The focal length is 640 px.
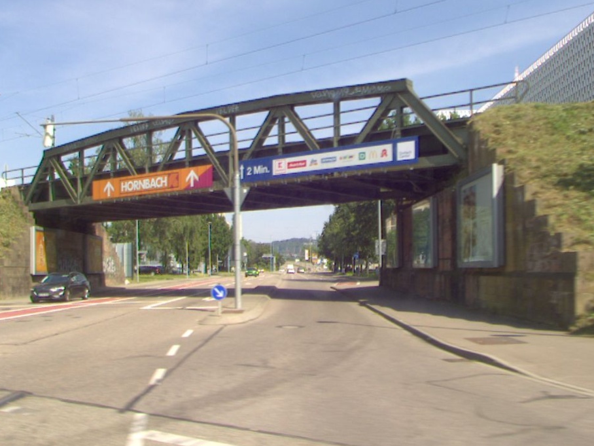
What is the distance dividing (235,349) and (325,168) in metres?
15.9

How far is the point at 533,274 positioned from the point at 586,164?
3465mm

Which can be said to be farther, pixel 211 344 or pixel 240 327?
pixel 240 327

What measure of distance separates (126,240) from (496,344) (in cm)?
6906

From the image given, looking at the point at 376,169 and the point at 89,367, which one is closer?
the point at 89,367

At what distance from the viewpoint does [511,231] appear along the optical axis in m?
17.8

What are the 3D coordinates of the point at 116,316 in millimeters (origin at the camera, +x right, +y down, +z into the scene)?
(-5807, 2875, 20226)

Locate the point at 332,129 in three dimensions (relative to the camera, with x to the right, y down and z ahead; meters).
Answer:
(1.50, -3.80, 27.71)

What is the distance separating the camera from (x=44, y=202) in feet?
129

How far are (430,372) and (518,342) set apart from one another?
12.0ft

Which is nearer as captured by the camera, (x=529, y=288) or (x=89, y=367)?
(x=89, y=367)

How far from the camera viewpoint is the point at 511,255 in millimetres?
17740

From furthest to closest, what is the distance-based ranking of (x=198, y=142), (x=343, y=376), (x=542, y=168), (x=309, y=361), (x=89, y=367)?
(x=198, y=142)
(x=542, y=168)
(x=309, y=361)
(x=89, y=367)
(x=343, y=376)

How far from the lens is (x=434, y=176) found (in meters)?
28.7

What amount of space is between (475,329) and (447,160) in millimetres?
10815

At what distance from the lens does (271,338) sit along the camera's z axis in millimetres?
14155

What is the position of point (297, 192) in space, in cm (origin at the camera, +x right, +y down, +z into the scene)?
(2, -155, 3461)

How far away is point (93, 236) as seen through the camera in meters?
49.1

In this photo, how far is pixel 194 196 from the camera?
3677 centimetres

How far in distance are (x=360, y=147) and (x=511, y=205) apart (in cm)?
936

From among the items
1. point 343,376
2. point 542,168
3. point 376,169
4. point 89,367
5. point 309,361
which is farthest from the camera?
point 376,169

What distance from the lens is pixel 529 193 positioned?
16747 mm

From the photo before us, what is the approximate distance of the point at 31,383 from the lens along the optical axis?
8.23m
